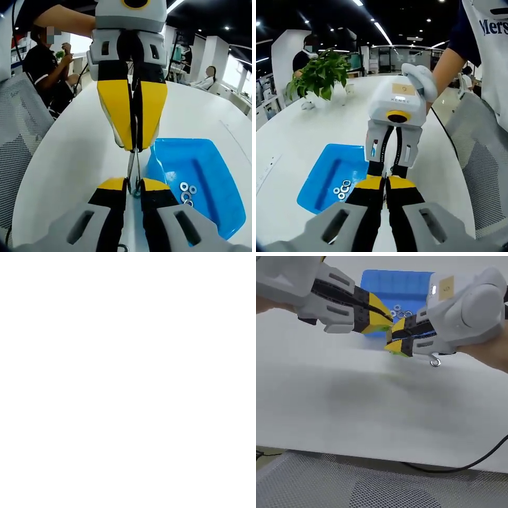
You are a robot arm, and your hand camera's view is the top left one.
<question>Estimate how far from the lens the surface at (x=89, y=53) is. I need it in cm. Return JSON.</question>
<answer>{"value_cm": 8.0}</answer>
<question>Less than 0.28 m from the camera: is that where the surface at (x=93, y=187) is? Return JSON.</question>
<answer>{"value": true}</answer>
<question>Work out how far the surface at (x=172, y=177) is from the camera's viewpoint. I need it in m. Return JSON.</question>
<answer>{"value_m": 0.154}</answer>
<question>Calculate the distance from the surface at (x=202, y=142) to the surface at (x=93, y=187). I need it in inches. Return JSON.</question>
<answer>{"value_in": 7.3}</answer>
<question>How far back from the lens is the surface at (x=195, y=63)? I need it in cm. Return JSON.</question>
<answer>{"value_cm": 311.1}</answer>
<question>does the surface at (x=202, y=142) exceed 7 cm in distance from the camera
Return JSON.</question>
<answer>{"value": true}</answer>
